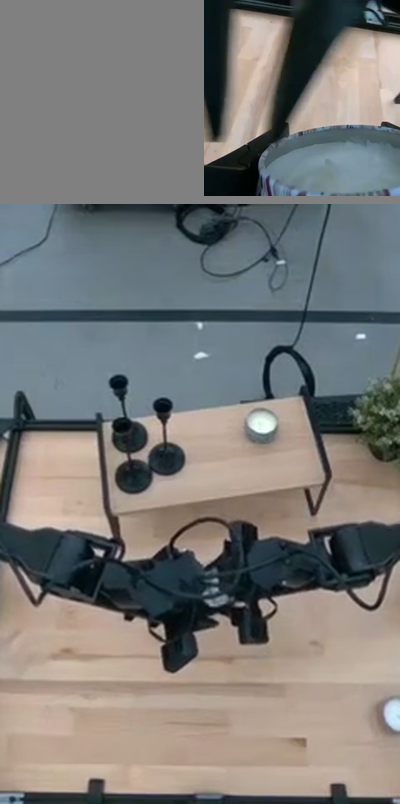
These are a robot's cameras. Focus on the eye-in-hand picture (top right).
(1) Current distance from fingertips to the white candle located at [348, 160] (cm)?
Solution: Approx. 3.4 cm
